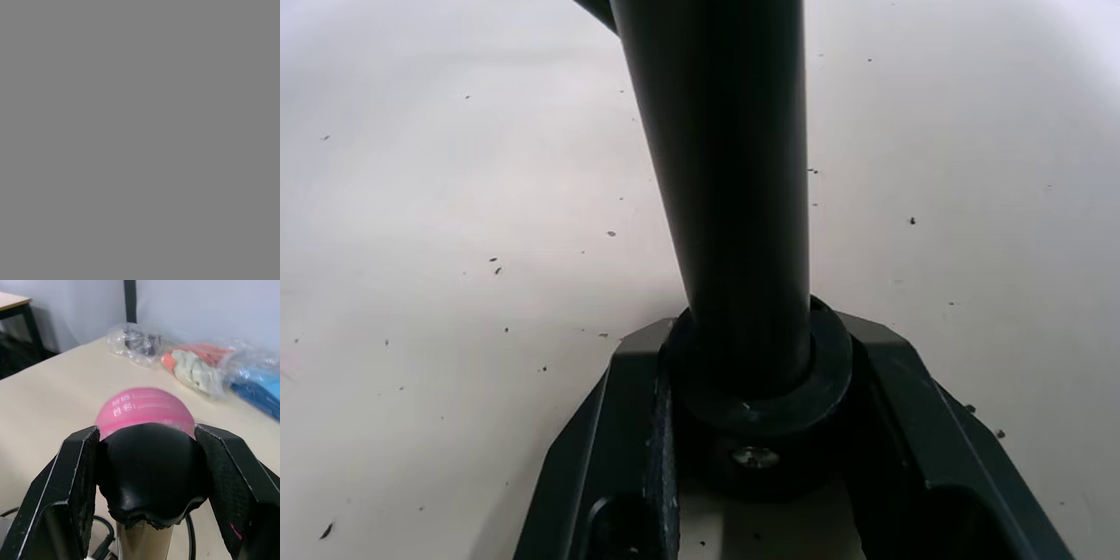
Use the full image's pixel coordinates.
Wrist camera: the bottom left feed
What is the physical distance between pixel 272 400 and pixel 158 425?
0.548 metres

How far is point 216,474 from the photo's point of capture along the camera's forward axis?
0.077 m

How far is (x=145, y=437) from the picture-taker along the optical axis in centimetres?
8.6

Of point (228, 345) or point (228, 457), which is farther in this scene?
point (228, 345)

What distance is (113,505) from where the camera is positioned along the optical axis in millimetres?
73

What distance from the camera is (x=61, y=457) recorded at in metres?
0.068

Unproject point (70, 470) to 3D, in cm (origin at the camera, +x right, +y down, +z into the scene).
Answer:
(-2.0, 1.4, 6.3)

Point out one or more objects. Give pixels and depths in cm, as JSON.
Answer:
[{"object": "black handle", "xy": [152, 478], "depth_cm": 7.4}]

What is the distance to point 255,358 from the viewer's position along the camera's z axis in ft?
2.080

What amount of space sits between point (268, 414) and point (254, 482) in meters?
0.571

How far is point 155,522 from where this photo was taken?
69mm

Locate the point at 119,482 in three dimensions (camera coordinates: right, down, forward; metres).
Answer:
(-0.007, 0.021, 0.075)

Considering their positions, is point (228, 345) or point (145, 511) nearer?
point (145, 511)

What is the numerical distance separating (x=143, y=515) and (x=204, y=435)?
0.038 m

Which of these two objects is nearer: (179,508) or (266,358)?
(179,508)

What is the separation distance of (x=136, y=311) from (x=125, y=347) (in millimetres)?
342

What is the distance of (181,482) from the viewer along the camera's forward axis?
0.075m

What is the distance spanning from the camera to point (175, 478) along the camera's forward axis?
0.075m
